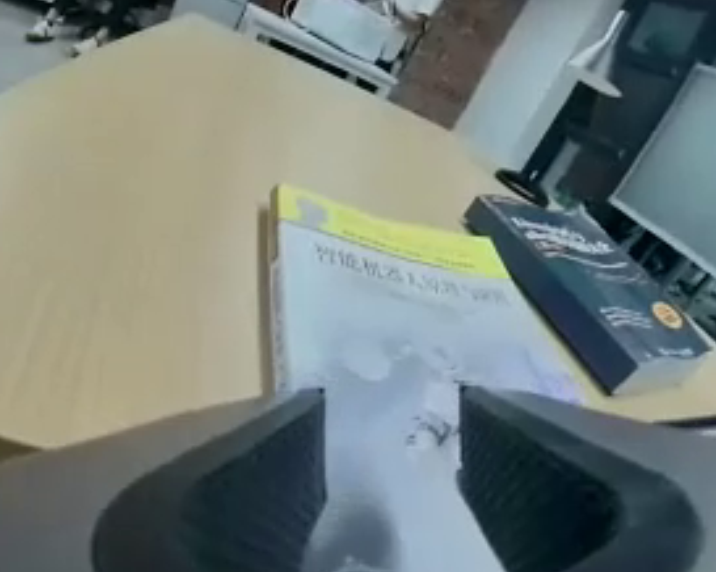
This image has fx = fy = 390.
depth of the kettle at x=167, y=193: not found
